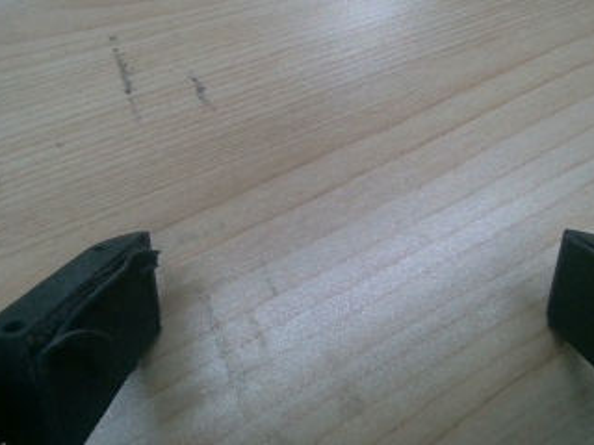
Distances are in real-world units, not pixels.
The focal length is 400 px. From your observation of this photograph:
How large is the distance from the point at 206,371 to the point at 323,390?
27 mm

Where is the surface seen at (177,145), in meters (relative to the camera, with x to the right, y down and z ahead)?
(-0.036, -0.023, 0.122)

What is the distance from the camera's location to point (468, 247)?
10.5cm

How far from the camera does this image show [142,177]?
0.117 m

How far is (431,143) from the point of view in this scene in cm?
12.0

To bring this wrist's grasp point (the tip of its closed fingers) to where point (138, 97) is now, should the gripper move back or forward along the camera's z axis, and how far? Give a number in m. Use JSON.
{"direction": "forward", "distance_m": 0.018}

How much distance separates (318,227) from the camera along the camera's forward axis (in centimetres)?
10.8

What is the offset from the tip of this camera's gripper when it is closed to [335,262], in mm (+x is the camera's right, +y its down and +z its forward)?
(-4, 3, -9)

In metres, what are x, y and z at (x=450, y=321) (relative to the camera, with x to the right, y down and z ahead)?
(0.037, 0.024, 0.096)

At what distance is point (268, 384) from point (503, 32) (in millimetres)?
141

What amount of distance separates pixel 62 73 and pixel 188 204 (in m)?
0.071

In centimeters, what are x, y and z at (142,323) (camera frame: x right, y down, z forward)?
(-3.0, 2.0, 7.9)

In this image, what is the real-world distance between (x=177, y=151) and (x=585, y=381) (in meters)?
0.121

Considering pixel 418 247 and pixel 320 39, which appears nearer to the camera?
pixel 418 247

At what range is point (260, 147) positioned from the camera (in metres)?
0.121

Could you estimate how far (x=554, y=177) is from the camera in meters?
0.113

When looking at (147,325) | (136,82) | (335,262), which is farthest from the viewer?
(136,82)

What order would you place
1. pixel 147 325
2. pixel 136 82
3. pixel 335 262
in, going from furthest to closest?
pixel 136 82, pixel 335 262, pixel 147 325

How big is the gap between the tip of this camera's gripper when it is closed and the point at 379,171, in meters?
0.025

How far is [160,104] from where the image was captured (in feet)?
0.425

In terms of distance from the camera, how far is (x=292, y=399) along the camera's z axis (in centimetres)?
9.0

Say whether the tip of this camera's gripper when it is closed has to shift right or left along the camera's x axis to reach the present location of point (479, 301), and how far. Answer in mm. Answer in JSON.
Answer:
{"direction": "right", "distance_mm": 32}

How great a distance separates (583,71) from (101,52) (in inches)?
6.47

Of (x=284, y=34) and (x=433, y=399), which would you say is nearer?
(x=433, y=399)

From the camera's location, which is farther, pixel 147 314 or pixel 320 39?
pixel 320 39

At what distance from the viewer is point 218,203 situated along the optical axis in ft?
0.370

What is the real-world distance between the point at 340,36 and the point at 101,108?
0.084 m
